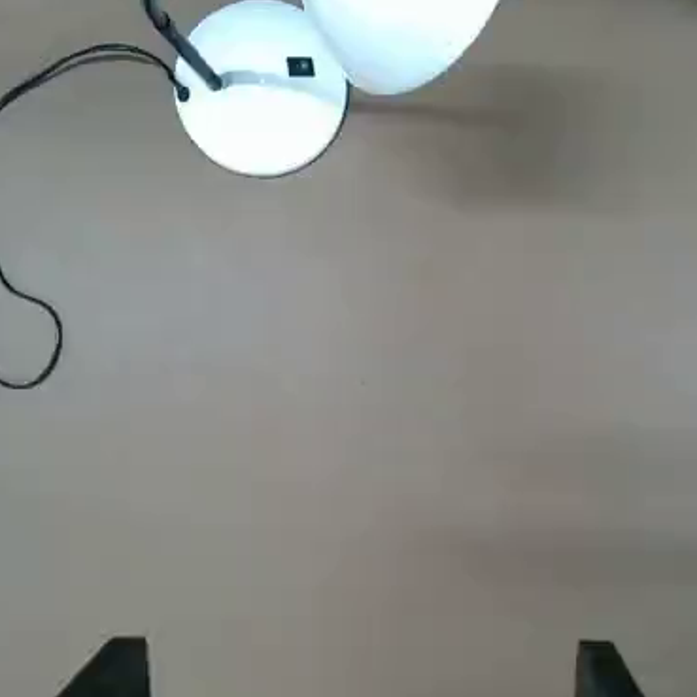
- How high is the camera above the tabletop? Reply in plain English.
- It's 24.3 inches up.
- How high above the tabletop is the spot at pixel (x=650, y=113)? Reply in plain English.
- Its height is 0.0 inches.
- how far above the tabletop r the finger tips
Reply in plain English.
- The tips are 18.3 inches up.
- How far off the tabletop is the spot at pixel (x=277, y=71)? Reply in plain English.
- It's 1.0 inches up.
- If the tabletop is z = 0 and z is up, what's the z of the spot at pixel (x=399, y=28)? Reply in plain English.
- Its height is 11.4 inches.
